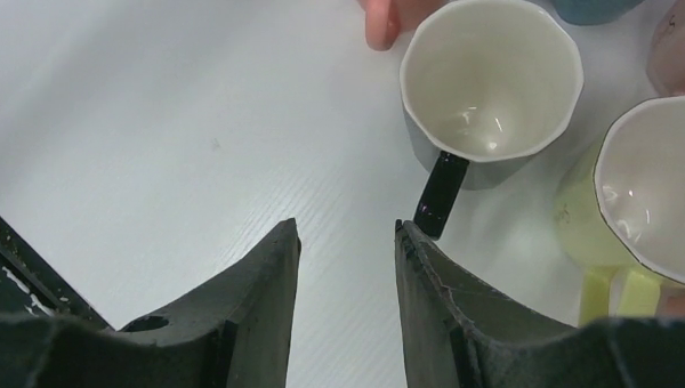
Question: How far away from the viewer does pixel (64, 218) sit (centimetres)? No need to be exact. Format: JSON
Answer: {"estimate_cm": 37}

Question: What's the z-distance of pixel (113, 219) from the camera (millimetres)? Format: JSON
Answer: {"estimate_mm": 361}

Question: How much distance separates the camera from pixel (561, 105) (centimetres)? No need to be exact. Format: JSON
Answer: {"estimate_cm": 23}

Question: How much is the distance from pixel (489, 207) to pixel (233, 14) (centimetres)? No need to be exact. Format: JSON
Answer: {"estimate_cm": 24}

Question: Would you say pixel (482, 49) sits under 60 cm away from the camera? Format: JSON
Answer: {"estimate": true}

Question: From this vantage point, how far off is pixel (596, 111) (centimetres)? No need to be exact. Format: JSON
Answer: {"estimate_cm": 32}

